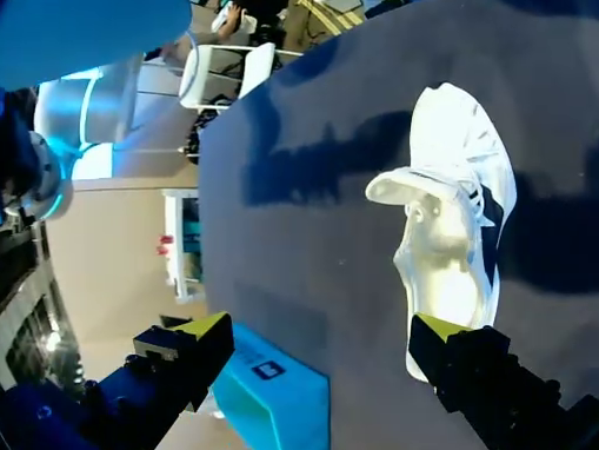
Give the depth of pixel (x=439, y=119) relative to the camera. [inches]
Measured from the camera, pixel (x=439, y=119) is 7.5 inches away.
Which object, pixel (x=283, y=329) or pixel (x=403, y=371), has more distance to the camera?
Checking pixel (x=283, y=329) against pixel (x=403, y=371), the farther from the camera turns out to be pixel (x=283, y=329).
Seen from the camera, which is farther off, pixel (x=416, y=259) or pixel (x=175, y=143)?
In terms of distance to the camera, between pixel (x=416, y=259) and pixel (x=175, y=143) the larger belongs to pixel (x=175, y=143).
What is the true 3D distance from pixel (x=192, y=112) to pixel (x=141, y=217)? [inches]
Going straight from pixel (x=192, y=112) to pixel (x=141, y=217) covers 39.0 inches.
Give the depth of pixel (x=141, y=217) relative to the camera. [inches]
Pixel (x=141, y=217) appears at a camera distance of 73.4 inches.
If I'm looking through this camera, how far away is pixel (x=192, y=112)? [inches]
From where the picture was taken, pixel (x=192, y=112) is about 71.8 inches away.
need distance pixel (x=403, y=371) to pixel (x=416, y=259)
[inches]
From pixel (x=403, y=371) to pixel (x=416, y=259) it is 8.9 inches.
